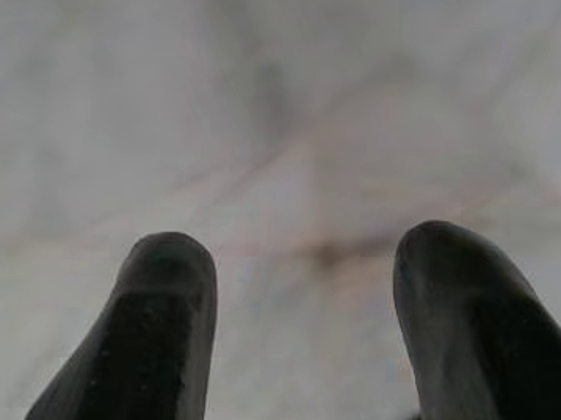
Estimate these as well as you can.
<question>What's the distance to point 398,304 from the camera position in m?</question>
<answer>roughly 0.102 m</answer>
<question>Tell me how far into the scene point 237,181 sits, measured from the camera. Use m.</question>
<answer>roughly 0.750 m</answer>
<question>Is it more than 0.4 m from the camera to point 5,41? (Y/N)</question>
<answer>Y</answer>
